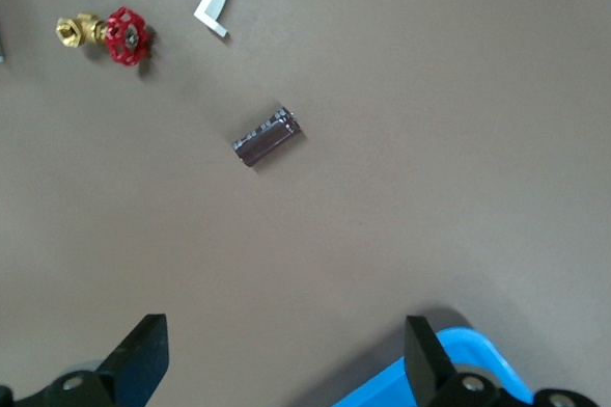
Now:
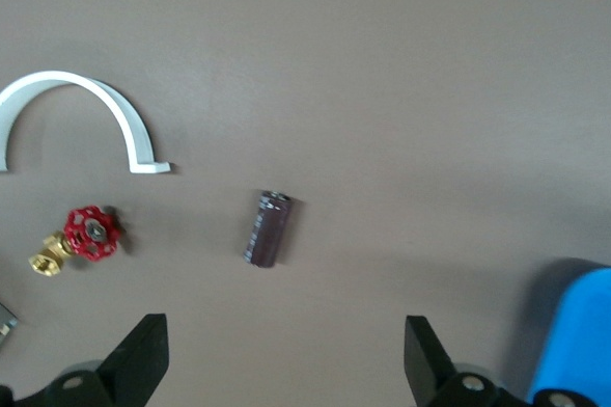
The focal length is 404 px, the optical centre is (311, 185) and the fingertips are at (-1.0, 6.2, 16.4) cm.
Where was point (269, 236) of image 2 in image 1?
[265, 142]
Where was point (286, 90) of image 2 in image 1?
[356, 46]
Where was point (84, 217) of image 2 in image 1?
[130, 20]
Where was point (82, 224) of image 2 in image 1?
[126, 24]
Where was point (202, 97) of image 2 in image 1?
[290, 2]
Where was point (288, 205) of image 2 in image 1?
[296, 130]
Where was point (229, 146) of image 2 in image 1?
[282, 55]
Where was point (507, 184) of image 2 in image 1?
[456, 230]
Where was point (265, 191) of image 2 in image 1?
[284, 108]
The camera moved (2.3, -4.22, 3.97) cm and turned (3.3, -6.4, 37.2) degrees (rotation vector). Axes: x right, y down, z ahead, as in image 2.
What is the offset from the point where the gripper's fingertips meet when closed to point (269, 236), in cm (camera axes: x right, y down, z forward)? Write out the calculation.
In image 1: (265, 142)
Lens distortion: small
Corrected for the turn = (265, 142) rotated by (-3.3, 6.4, -37.2) degrees = (298, 186)
Parallax in y = 186 - 236 = -50 px
Pixels from centre = 186 - 185 = 1 px
Depth = (focal length · move down - pixels from centre · move ahead) / parallax = (404 · (-4.22) - 1 · 3.97) / (-50) = (-1704.88 - 3.97) / (-50) = -1708.85 / (-50) = 34.2 cm
Right of the camera = (x - centre x) · depth / focal length = (269 - 311) · 34.2 / 404 = -3.6 cm
Down from the camera = (y - centre y) · depth / focal length = (236 - 185) · 34.2 / 404 = 4.3 cm
From the fingertips = (right, down, depth) - fingertips = (-3.6, 4.3, 34.2) - (-1.0, 6.2, 16.4) = (-2.6, -1.9, 17.8) cm
Between the fingers? no
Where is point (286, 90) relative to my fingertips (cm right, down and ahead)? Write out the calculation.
In image 1: (356, 46)
Lens distortion: small
Corrected for the turn = (356, 46) rotated by (-3.3, 6.4, -37.2) degrees = (312, 56)
Parallax in y = 56 - 90 = -34 px
Pixels from centre = 56 - 185 = -129 px
Depth = (focal length · move down - pixels from centre · move ahead) / parallax = (404 · (-4.22) - (-129) · 3.97) / (-34) = (-1704.88 - (-512.13)) / (-34) = -1192.75 / (-34) = 35.1 cm
Right of the camera = (x - centre x) · depth / focal length = (286 - 311) · 35.1 / 404 = -2.2 cm
Down from the camera = (y - centre y) · depth / focal length = (90 - 185) · 35.1 / 404 = -8.3 cm
From the fingertips = (right, down, depth) - fingertips = (-2.2, -8.3, 35.1) - (-1.0, 6.2, 16.4) = (-1.2, -14.5, 18.7) cm
Between the fingers? no
